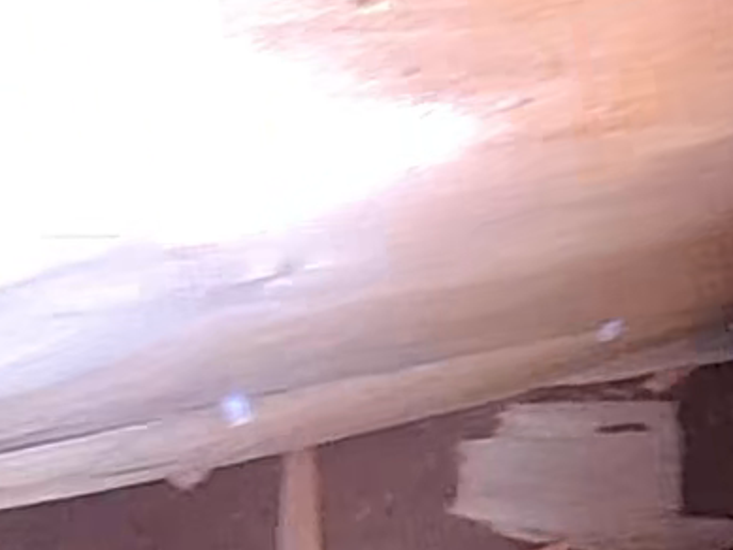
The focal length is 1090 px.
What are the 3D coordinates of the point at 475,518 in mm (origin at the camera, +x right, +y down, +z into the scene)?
(106, 239, 1092)

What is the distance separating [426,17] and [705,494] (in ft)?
2.591

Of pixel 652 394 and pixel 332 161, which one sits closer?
pixel 332 161

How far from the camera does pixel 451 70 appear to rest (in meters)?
0.454

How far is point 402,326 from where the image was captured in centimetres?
70.3

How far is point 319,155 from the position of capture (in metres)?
0.452

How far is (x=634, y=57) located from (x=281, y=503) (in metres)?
0.727

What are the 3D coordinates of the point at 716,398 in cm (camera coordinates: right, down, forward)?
(35.3, 12.4, 113.6)

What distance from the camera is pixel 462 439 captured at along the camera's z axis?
110.3 cm

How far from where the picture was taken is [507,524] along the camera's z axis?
1090mm

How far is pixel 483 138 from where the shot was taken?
0.458 meters

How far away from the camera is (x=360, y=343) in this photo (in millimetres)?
713

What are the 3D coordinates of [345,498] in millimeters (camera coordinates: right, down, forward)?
(-21, 220, 1088)

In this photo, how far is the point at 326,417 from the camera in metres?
0.838

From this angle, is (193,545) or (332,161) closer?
(332,161)

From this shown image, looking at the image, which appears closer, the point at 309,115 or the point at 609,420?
the point at 309,115

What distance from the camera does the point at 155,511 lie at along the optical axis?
42.19 inches

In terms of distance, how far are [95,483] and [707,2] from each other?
22.33 inches

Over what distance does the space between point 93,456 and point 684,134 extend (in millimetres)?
479

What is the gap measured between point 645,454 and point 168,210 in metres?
0.791

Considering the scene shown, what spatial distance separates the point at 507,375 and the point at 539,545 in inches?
11.52
